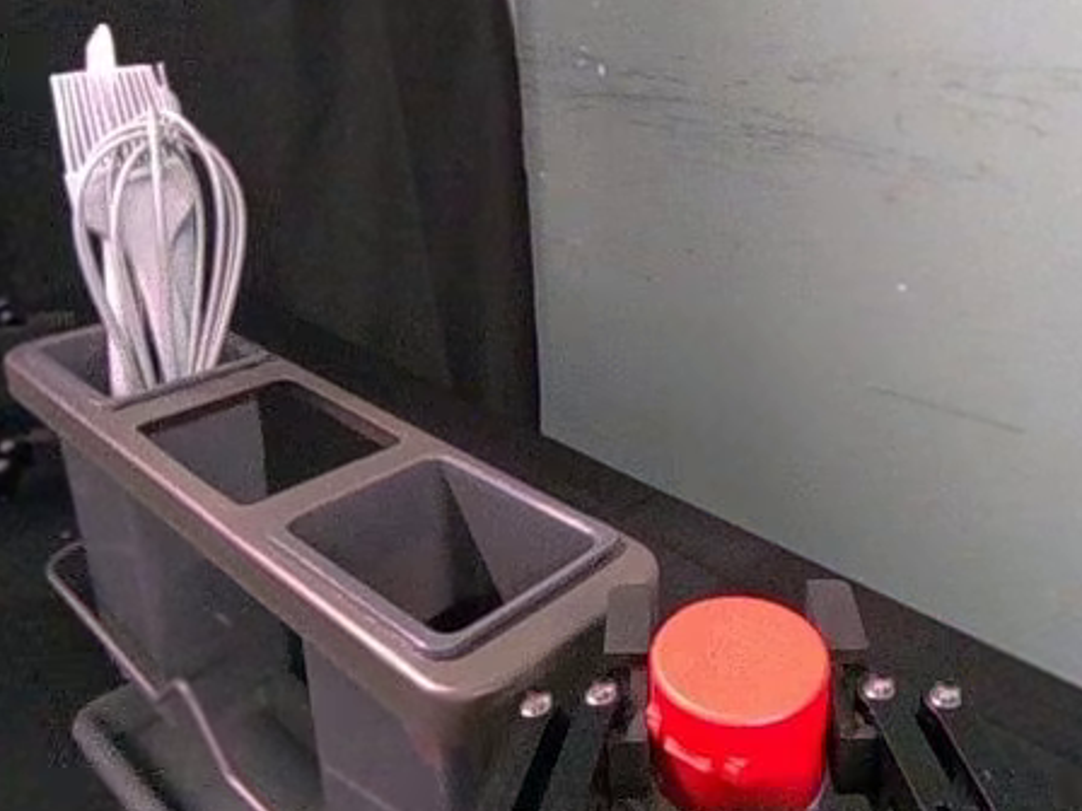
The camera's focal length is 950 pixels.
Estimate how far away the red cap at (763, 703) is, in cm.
12.9
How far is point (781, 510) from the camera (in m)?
0.87
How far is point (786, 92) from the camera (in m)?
0.76
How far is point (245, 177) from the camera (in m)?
0.87
